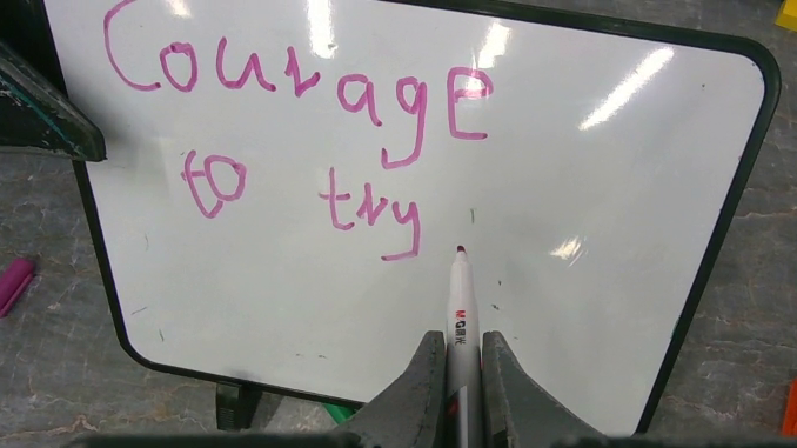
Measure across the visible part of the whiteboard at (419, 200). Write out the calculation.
Real span ≈ 28.3 cm
Endpoints: (105, 161), (721, 239)
Span in pixels = sqrt((721 - 105)^2 + (239 - 161)^2) = 621 px
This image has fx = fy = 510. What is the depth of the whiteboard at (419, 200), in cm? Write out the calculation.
Depth = focal length * real span / span in pixels = 510 * 28.3 / 621 = 23.2 cm
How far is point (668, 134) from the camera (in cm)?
20.2
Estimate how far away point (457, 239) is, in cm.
23.3
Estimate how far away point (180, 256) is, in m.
0.255
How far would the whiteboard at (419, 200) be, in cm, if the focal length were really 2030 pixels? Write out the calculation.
Depth = focal length * real span / span in pixels = 2030 * 28.3 / 621 = 92.5 cm
